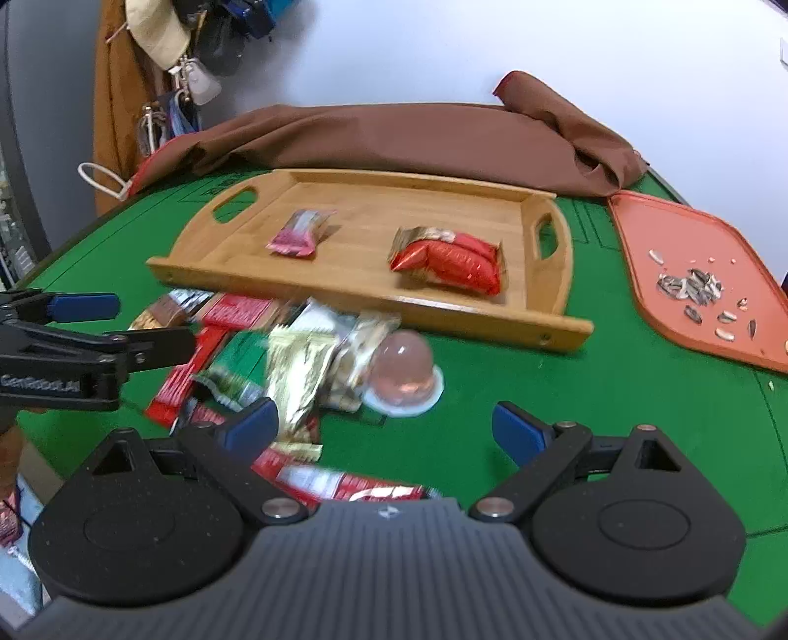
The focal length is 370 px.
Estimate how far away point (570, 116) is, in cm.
53.3
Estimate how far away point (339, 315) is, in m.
0.253
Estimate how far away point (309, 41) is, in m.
0.875
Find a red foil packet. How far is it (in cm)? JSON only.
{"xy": [442, 256], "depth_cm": 25.7}
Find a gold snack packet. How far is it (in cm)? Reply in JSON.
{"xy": [299, 356], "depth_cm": 20.3}
